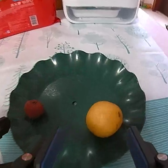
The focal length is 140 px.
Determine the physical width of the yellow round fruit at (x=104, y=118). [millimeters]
Close to 50 mm.
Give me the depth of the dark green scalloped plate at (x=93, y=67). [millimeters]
The depth is 290 mm.
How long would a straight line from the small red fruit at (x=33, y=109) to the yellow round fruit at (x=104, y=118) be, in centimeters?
It comes to 11.4 cm.
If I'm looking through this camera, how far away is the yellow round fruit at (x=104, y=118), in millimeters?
The yellow round fruit at (x=104, y=118) sits about 186 mm away.
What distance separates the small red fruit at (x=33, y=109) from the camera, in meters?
It's 0.211 m away.
